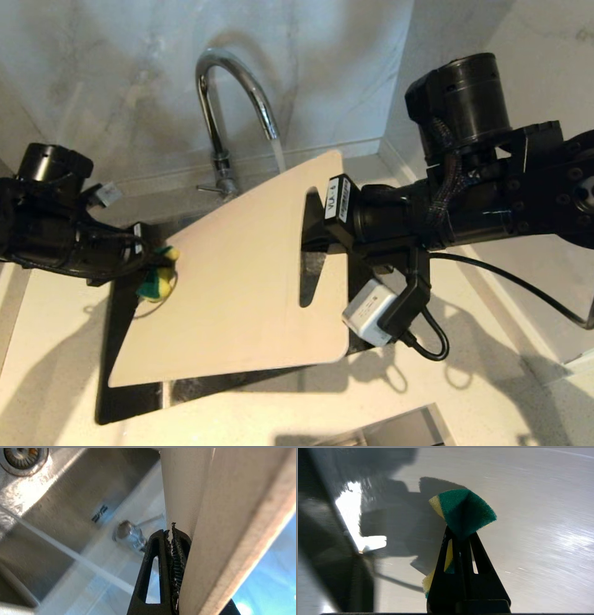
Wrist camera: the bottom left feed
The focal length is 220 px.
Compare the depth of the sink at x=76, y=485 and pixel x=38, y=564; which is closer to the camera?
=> Pixel x=38, y=564.
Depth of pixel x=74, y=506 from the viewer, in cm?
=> 55.3 centimeters.
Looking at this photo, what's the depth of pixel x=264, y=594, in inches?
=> 21.5 inches.
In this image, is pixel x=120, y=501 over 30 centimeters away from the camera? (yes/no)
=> Yes.
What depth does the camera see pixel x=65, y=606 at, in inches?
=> 20.6 inches.
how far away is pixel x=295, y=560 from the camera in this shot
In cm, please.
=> 58.4 centimeters.
